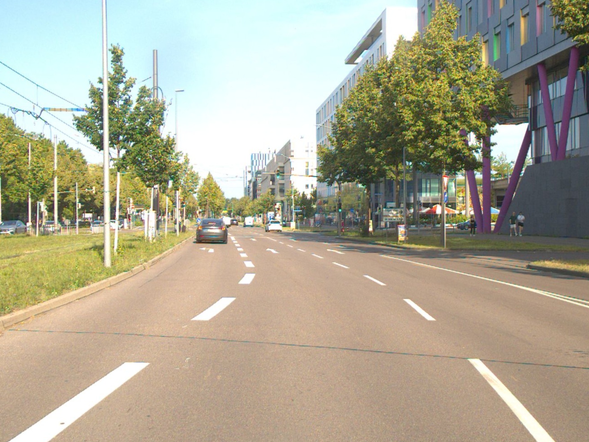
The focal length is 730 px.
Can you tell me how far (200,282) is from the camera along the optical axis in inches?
620

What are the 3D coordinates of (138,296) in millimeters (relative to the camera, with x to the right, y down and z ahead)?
(-2768, 1271, 12956)

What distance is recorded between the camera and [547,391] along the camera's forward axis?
632cm

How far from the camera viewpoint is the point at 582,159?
45.4m

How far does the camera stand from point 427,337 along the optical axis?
8785mm

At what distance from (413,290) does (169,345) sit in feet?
25.4

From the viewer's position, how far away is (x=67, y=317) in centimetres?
1029

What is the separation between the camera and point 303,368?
707cm

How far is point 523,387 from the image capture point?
6.39 m

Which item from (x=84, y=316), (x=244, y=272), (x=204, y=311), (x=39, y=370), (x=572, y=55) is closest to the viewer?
(x=39, y=370)

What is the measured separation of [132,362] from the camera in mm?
7273

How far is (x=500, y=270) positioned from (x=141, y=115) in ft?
39.6

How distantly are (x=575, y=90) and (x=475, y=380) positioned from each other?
155 feet

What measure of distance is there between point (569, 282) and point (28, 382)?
14.3 meters

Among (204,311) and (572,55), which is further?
(572,55)

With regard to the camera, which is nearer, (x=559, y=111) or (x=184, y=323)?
(x=184, y=323)

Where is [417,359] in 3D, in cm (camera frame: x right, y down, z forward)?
(128, 137, 761)

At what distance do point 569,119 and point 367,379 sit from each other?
161 ft

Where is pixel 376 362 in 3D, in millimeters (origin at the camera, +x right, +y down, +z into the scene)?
(829, 1364, 7410)

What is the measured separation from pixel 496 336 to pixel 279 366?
3.35 m

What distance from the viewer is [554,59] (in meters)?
51.2

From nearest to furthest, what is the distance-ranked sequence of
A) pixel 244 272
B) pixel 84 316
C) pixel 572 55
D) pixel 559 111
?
pixel 84 316 → pixel 244 272 → pixel 572 55 → pixel 559 111

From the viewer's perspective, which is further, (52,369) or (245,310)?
(245,310)
